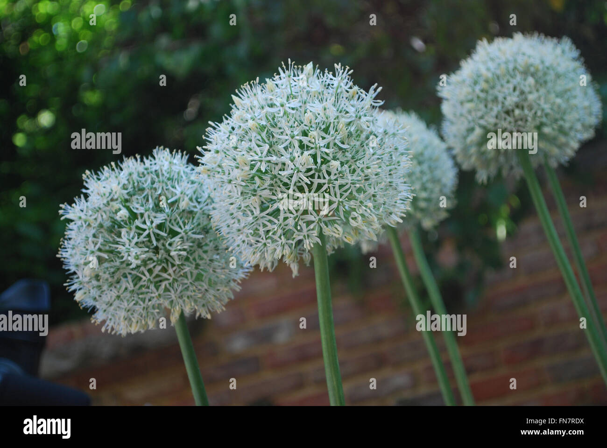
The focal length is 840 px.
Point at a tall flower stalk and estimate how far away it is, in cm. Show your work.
Position in the image: (303, 177)
Endpoints: (291, 63), (332, 403)
Size in pixels = √((332 − 291)² + (403 − 63)²) = 342 px
True size ≈ 19.9 cm
Depth = focal length × true size / size in pixels = 840 × 19.9 / 342 = 48.9 cm
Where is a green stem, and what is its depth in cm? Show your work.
Position in the image: (418, 312)
Endpoints: (388, 226), (451, 405)
Size in pixels = √((451 − 388)² + (405 − 226)²) = 190 px
True size ≈ 13.6 cm
Depth = focal length × true size / size in pixels = 840 × 13.6 / 190 = 60.1 cm
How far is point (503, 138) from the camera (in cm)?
60.3
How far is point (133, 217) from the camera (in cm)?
51.8
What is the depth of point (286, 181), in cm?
47.6
